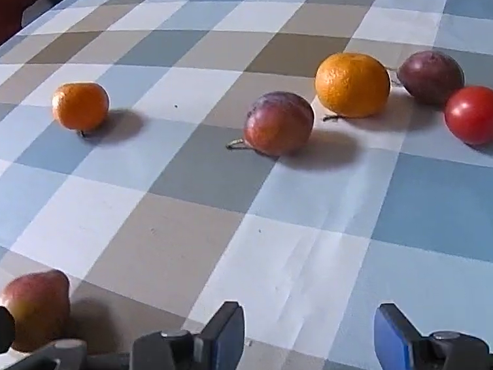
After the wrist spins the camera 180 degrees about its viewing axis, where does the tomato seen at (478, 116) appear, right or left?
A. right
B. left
B

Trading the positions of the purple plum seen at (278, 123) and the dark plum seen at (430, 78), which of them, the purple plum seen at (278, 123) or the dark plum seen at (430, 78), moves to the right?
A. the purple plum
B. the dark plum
A

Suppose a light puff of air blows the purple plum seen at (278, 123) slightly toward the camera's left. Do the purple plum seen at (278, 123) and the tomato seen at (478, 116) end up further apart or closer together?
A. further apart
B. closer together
A

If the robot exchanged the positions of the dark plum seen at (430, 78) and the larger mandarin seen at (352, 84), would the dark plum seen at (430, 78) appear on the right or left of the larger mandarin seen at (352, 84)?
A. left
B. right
A

